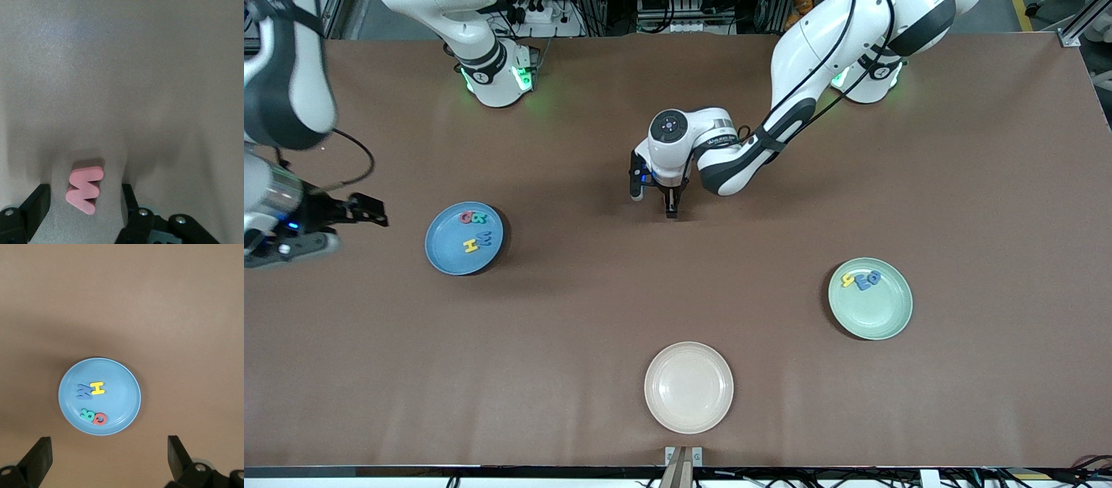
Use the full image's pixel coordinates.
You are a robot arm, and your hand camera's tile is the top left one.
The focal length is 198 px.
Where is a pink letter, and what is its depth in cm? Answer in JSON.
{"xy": [85, 190], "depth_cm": 14.4}
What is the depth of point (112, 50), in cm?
14.0
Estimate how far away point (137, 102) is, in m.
0.144
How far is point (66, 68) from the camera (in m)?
0.141
